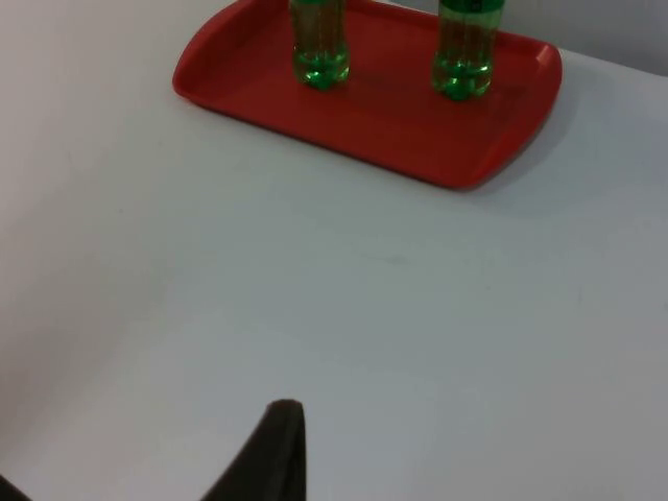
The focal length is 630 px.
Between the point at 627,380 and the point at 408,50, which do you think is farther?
the point at 408,50

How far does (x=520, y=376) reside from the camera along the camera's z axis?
442 mm

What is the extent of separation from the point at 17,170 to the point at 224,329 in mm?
289

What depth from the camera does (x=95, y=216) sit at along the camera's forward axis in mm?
564

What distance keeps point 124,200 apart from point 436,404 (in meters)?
0.333

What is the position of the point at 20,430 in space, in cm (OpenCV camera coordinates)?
(-20.9, 10.9, 43.1)

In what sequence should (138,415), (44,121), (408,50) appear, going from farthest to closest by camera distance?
(408,50), (44,121), (138,415)

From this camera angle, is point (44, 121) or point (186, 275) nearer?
point (186, 275)

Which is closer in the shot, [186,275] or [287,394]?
[287,394]

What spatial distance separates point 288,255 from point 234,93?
0.237 meters

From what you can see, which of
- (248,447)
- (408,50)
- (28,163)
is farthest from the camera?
(408,50)

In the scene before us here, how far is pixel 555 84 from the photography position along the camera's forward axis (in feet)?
2.096

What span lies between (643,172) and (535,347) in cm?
22.5

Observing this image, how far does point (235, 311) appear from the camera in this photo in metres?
0.488

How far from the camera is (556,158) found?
0.591 metres

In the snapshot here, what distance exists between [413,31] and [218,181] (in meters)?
0.315

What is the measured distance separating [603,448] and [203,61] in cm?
54.4

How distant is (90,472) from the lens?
1.343 feet

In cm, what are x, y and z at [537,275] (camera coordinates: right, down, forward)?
(16.0, 0.5, 50.0)

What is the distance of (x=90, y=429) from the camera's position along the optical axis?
1.408 ft

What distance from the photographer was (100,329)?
0.483 metres

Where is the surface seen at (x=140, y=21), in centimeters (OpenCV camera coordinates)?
(-23.5, -30.3, 78.6)

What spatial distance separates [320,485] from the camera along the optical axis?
0.397m
